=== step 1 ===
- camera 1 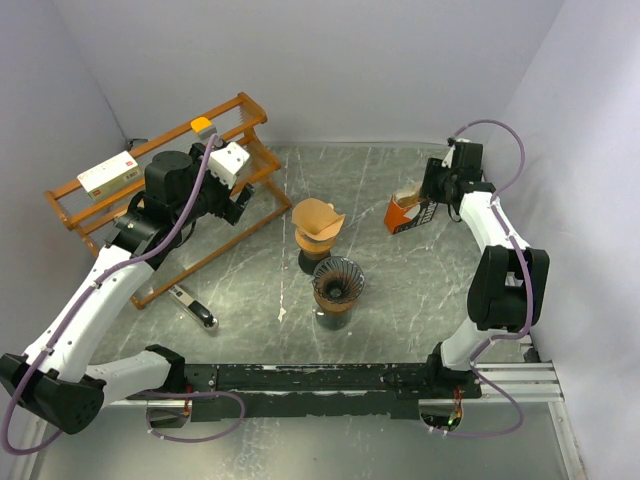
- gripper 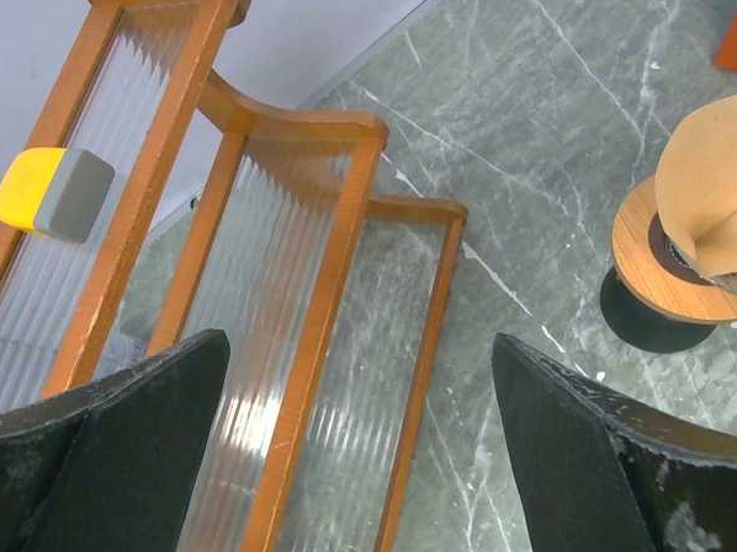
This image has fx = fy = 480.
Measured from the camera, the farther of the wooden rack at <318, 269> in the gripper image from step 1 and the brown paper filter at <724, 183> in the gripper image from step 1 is the wooden rack.
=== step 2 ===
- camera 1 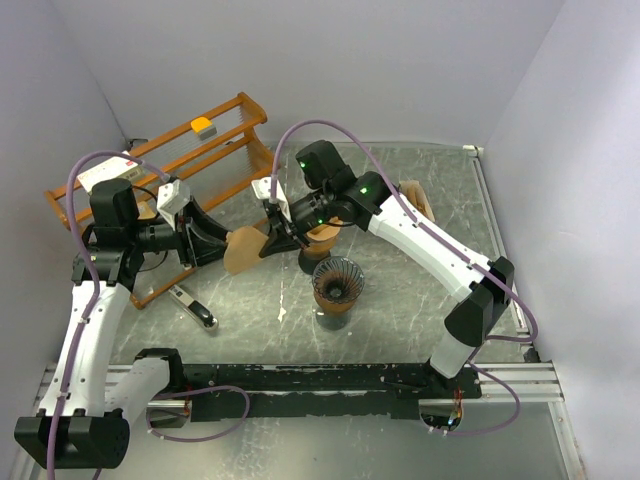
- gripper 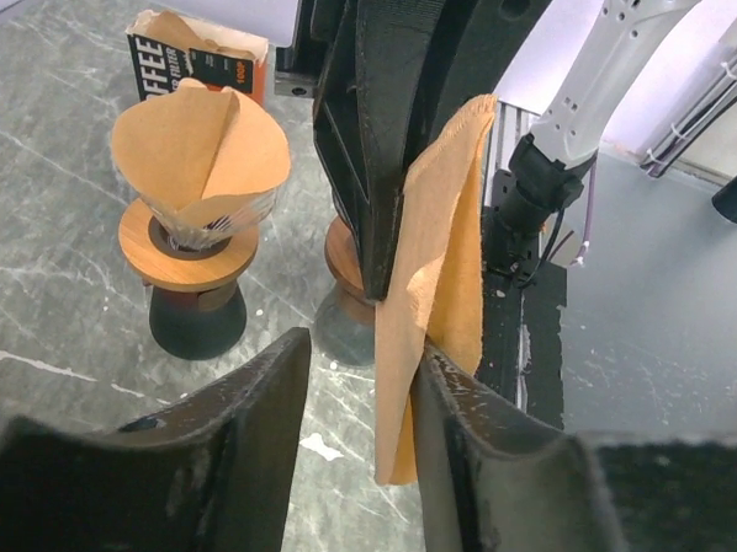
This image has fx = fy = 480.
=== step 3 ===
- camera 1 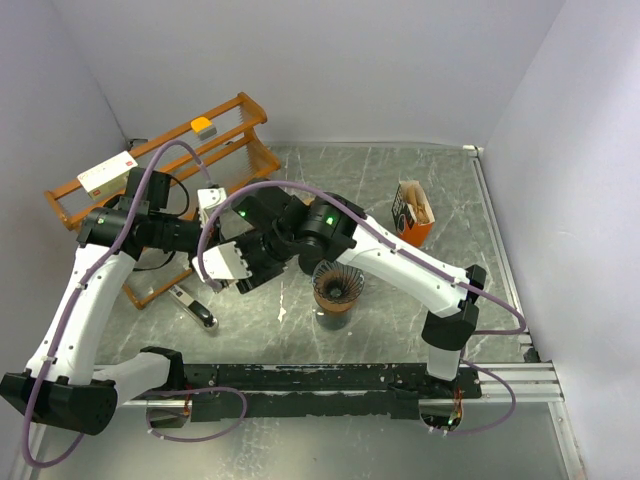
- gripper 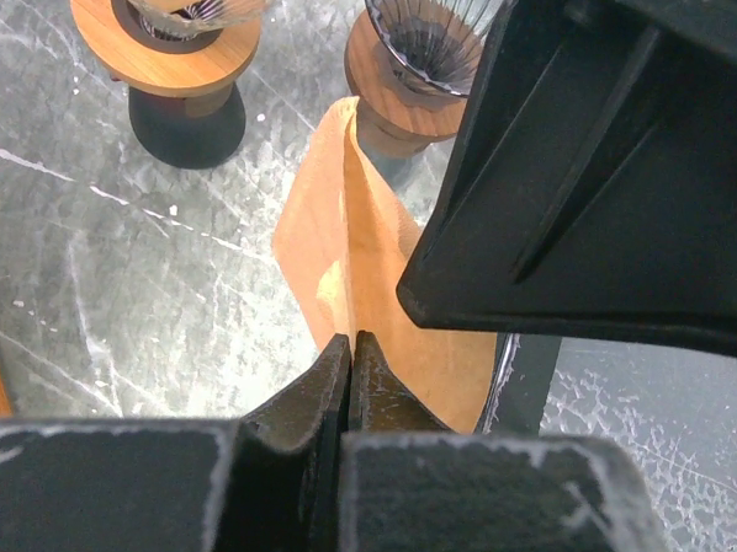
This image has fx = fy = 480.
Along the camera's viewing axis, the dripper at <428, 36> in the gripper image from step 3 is 31.9 centimeters out.
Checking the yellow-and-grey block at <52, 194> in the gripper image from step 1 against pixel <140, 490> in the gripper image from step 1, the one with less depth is pixel <140, 490> in the gripper image from step 1.
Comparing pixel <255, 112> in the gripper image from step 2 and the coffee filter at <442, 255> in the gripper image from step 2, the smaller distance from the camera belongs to the coffee filter at <442, 255> in the gripper image from step 2.
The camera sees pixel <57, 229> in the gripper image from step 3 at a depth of 37.1 centimeters.
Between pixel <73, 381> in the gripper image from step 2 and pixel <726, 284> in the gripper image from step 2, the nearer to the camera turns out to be pixel <73, 381> in the gripper image from step 2.
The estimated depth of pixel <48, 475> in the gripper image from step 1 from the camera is 6.9 centimeters.
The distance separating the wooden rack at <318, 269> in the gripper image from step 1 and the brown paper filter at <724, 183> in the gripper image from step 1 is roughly 24.6 centimeters.
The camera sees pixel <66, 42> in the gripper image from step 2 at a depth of 67.5 centimeters.
